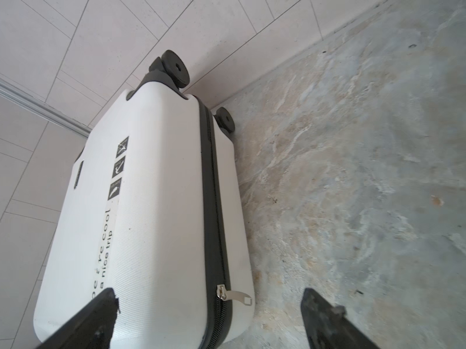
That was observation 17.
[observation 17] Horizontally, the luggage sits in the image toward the left.
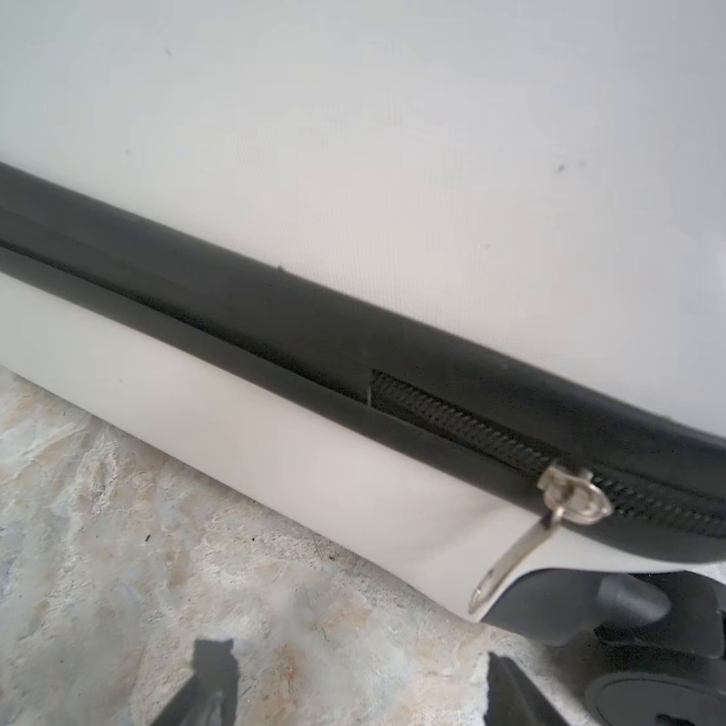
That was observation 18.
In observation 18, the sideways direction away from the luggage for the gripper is left.
